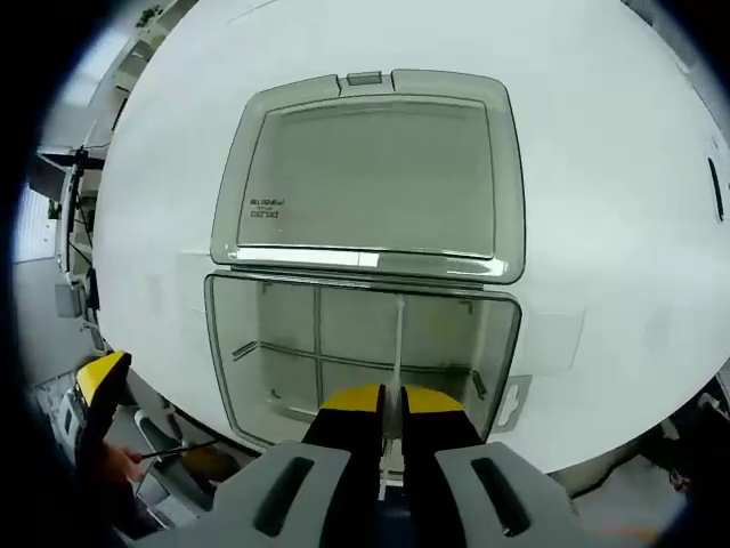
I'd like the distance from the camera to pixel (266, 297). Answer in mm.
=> 155 mm.
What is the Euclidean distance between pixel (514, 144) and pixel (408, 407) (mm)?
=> 132 mm.
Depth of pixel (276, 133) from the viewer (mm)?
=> 122 mm.
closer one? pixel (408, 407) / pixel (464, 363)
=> Pixel (408, 407).
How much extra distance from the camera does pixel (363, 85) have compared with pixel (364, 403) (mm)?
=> 21 mm.
